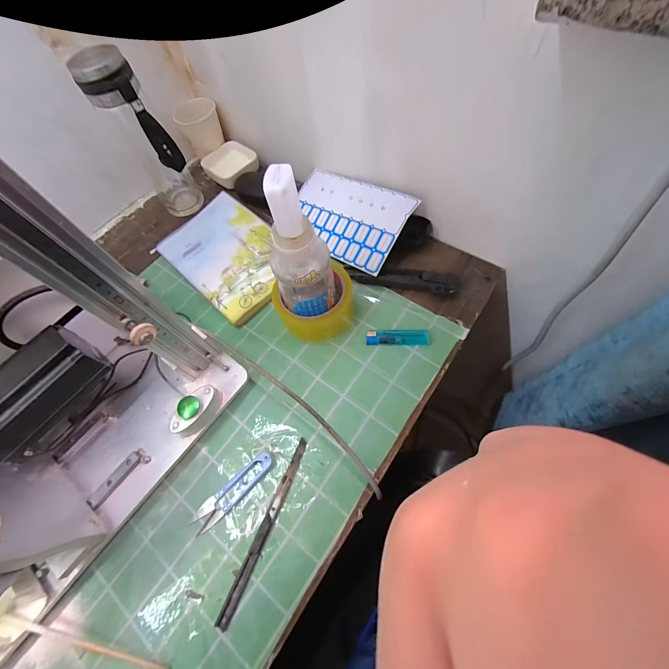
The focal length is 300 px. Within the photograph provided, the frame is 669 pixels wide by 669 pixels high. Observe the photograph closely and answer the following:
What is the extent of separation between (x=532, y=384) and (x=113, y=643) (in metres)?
0.603

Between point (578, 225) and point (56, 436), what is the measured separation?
62.0 cm

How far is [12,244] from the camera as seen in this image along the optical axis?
17.3 cm

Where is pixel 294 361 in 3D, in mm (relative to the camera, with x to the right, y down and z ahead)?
(-50, 34, 387)

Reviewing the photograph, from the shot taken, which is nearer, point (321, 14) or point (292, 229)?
point (292, 229)

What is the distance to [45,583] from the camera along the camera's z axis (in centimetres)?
28.8

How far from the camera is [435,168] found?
373 millimetres

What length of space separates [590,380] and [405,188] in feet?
1.064

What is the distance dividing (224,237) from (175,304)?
123 mm

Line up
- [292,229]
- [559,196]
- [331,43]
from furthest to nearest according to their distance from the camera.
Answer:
1. [331,43]
2. [559,196]
3. [292,229]

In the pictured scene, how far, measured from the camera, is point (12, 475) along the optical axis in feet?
0.899

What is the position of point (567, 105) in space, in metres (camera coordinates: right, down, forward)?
(0.194, -0.191, 0.255)

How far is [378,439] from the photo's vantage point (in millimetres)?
341

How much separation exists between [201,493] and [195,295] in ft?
0.864

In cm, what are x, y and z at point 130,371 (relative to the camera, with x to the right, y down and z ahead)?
(-25.2, 4.6, 37.8)

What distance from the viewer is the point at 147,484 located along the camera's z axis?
0.318 meters

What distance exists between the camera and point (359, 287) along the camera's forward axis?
427 millimetres

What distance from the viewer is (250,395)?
37.3 cm

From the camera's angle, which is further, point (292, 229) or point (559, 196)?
point (559, 196)

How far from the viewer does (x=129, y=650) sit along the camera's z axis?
0.277m

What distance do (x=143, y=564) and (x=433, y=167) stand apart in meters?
0.541

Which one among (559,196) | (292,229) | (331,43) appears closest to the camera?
(292,229)

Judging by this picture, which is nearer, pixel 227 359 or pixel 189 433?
pixel 189 433
